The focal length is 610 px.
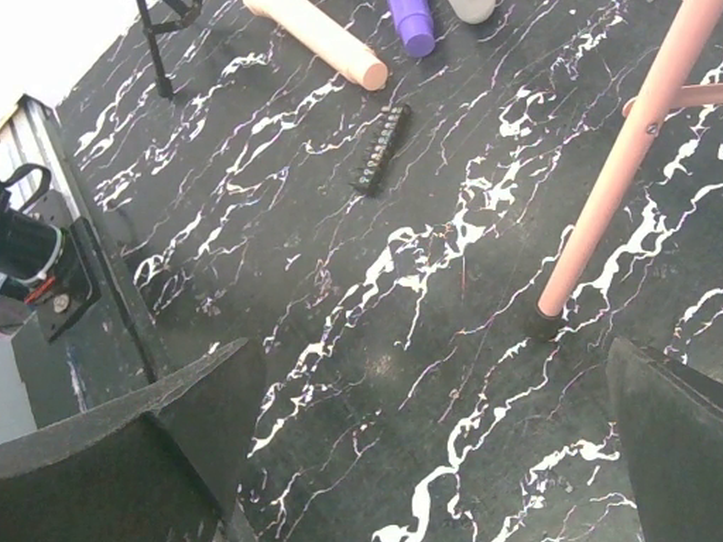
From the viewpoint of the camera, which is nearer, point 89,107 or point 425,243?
point 425,243

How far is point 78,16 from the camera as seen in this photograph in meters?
0.848

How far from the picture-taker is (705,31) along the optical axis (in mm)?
191

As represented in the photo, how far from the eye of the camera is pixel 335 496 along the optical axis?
0.390 meters

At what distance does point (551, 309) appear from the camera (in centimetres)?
32.4

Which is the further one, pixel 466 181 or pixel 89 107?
pixel 89 107

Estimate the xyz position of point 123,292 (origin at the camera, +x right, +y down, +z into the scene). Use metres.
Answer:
(-0.217, 0.020, 0.600)

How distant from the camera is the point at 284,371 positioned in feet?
1.487

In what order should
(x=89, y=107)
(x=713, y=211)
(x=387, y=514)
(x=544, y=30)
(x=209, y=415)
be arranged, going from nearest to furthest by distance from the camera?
(x=209, y=415)
(x=713, y=211)
(x=387, y=514)
(x=544, y=30)
(x=89, y=107)

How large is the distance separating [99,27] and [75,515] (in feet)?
2.956

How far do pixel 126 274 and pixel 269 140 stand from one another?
187 mm

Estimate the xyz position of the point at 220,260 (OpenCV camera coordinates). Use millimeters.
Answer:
(-117, -9, 540)

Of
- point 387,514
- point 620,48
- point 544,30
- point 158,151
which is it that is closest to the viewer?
point 387,514

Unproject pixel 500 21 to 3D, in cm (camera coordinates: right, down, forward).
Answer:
(10.9, -19.5, 46.8)

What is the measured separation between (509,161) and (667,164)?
105 millimetres

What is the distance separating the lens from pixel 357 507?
379 millimetres

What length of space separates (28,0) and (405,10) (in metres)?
0.566

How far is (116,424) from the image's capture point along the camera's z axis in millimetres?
95

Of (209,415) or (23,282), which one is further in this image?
(23,282)

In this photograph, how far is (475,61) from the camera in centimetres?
46.7

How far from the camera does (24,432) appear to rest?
59.5 cm

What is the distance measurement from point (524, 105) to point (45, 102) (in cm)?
69.1

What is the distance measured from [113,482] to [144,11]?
670 millimetres
